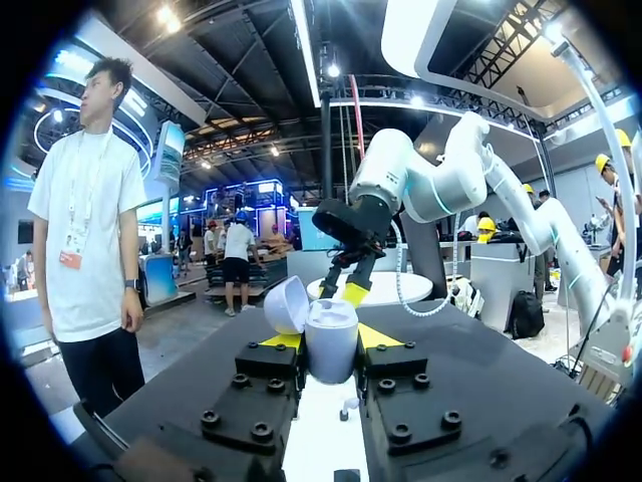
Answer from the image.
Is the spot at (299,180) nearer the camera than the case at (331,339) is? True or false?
False.
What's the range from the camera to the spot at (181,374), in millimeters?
Approx. 247 mm.
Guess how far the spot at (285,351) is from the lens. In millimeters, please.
Approx. 81 mm.
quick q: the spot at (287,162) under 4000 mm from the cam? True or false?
False.
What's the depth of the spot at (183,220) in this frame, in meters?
Approx. 5.531 m.
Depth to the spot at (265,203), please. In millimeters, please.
Approx. 5897 mm.
